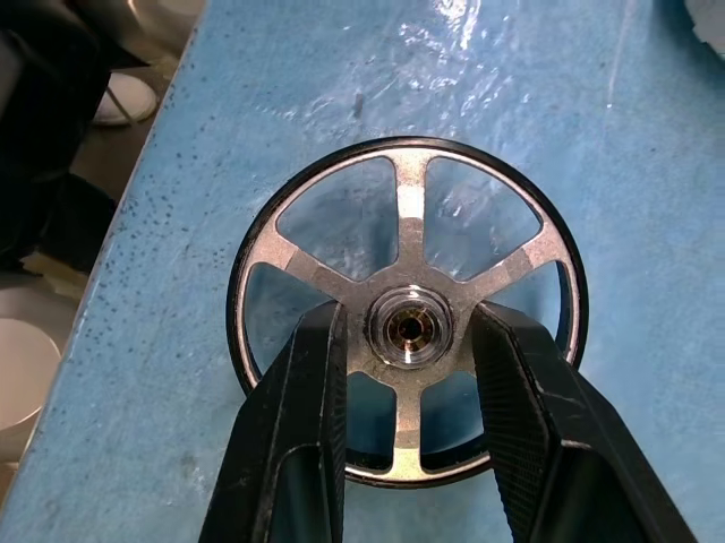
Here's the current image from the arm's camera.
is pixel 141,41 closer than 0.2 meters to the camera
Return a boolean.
false
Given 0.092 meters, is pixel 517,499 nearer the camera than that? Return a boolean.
true
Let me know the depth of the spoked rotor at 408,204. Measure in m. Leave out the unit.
0.092
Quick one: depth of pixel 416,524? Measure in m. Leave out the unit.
0.115
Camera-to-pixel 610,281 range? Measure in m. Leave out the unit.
0.133
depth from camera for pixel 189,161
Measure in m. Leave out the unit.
0.128
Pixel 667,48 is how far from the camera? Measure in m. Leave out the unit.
0.147
